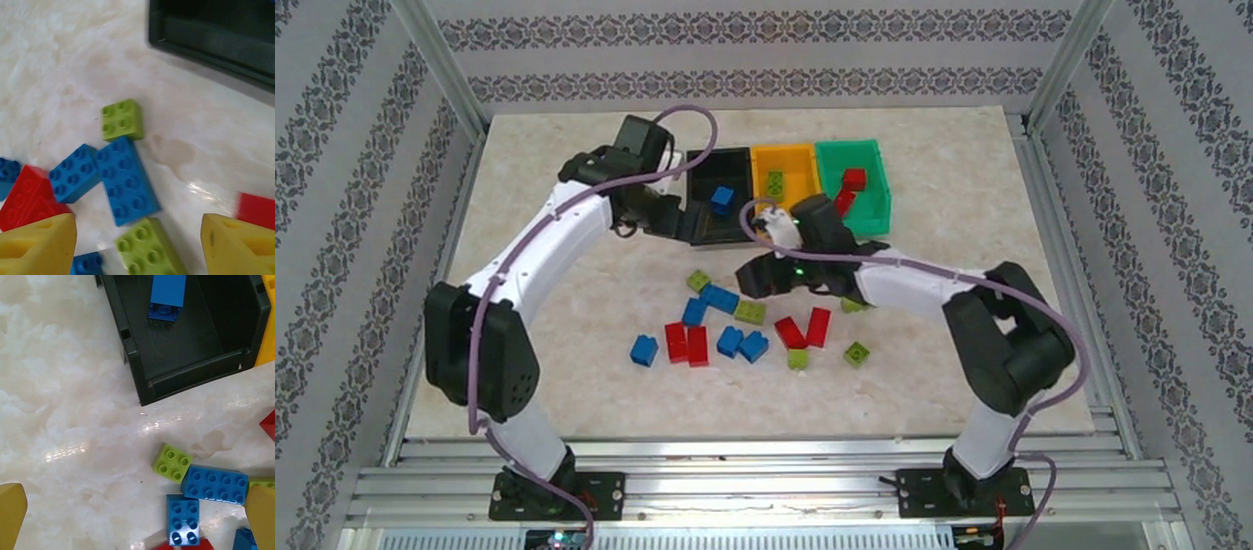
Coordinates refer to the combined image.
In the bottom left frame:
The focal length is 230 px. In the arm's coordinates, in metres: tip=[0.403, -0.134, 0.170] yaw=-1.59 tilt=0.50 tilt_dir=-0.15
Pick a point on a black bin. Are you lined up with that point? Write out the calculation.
Black bin: pixel (196, 373)
Where the gripper would land: (126, 451)
Offset right in the picture ≈ 0.065 m
Offset up in the picture ≈ 0.078 m
Picture right, in the arm's axes = (cos(yaw), sin(yaw)) = (cos(-1.59), sin(-1.59)) = (-0.019, -1.000)
Picture up, in the arm's axes = (-sin(yaw), cos(yaw)) = (1.000, -0.019)
Move = offset right * picture right + offset up * picture up = 0.065 * (-0.019, -1.000) + 0.078 * (1.000, -0.019) = (0.077, -0.066) m
Goal = tip + move = (0.403, -0.134) + (0.077, -0.066) = (0.480, -0.200) m
Distance to move = sqrt(0.077^2 + (-0.066)^2) = 0.101 m
Lined up (within 0.02 m)? 0.101 >= 0.02, so no
